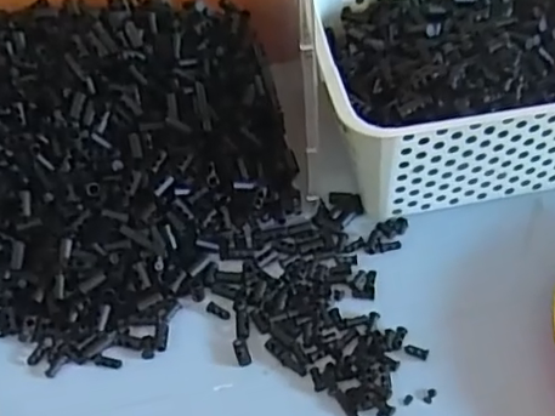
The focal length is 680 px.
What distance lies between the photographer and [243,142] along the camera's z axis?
0.513 m

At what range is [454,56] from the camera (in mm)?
473

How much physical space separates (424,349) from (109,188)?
246 mm

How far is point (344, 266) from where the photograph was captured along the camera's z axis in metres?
0.498

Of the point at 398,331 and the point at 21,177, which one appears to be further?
the point at 21,177

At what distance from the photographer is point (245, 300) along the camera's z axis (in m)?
0.484

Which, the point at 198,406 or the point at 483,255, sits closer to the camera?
the point at 198,406

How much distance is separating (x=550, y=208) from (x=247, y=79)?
253 mm

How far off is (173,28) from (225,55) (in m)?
0.040

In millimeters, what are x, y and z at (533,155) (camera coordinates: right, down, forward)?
(185, -38, 480)

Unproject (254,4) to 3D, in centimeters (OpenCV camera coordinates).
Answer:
(-1.6, -15.8, 56.2)

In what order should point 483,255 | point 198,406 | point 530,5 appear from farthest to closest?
1. point 530,5
2. point 483,255
3. point 198,406

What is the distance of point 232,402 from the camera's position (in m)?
0.438

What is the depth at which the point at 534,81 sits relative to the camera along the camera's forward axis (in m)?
0.477

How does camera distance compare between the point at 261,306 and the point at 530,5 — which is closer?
the point at 261,306

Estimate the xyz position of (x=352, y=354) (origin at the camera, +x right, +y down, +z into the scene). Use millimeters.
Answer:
(51, 99, 451)

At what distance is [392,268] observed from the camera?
495mm

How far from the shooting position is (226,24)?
52.7 cm

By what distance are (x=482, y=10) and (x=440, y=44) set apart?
72 millimetres

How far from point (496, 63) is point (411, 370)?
217 millimetres

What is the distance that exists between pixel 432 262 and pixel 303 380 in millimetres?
135

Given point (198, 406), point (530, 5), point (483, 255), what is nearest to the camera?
point (198, 406)

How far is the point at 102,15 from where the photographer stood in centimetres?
51.1
